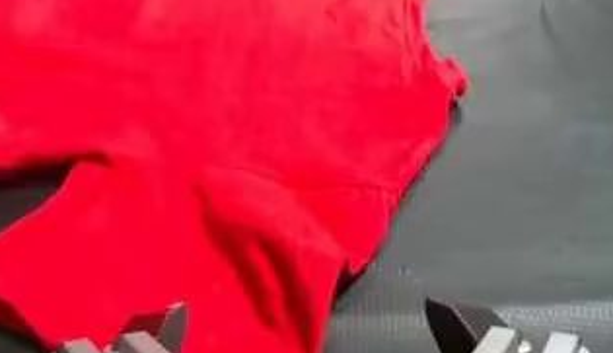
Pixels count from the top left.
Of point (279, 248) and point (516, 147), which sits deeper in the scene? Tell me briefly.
My answer is point (516, 147).
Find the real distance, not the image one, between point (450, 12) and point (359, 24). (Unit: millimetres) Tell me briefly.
78 mm or so.
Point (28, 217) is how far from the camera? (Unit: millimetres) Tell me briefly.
277 mm.
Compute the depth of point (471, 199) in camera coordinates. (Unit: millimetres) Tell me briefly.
The camera is 313 mm from point (471, 199).
